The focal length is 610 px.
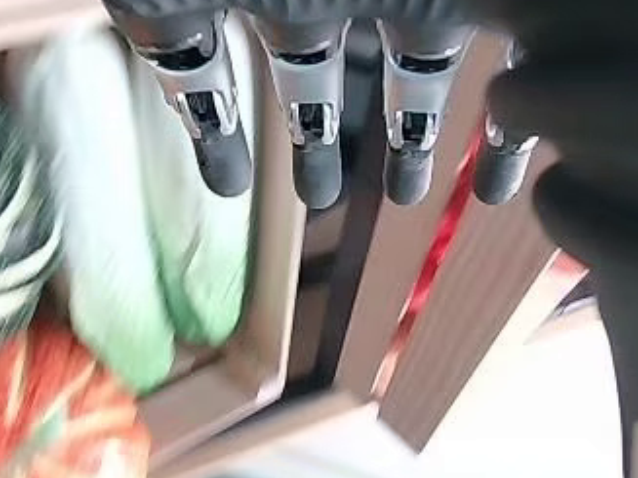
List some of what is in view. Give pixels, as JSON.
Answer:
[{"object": "pale green vegetable", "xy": [137, 221]}]

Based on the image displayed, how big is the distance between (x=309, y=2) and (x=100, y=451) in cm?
40.8

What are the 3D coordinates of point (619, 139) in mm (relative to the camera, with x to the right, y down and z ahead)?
(23, -8, 47)

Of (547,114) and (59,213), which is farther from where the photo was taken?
(59,213)

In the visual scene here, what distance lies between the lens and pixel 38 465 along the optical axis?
0.389m

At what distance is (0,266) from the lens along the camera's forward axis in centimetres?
31.0

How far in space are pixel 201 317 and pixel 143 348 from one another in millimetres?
50

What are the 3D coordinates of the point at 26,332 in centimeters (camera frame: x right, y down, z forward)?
(-19.0, 6.3, 41.1)

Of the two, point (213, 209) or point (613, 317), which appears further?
point (213, 209)

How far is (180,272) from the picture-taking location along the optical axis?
0.433 meters

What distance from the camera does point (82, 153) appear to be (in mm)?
336

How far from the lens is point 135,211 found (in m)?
0.373

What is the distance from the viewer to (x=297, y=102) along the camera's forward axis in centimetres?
15.2

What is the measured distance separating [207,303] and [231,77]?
345 mm

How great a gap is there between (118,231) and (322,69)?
0.862ft

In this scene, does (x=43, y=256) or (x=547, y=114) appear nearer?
(x=547, y=114)

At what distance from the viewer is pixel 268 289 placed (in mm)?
477

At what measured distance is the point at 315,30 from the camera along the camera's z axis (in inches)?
4.87
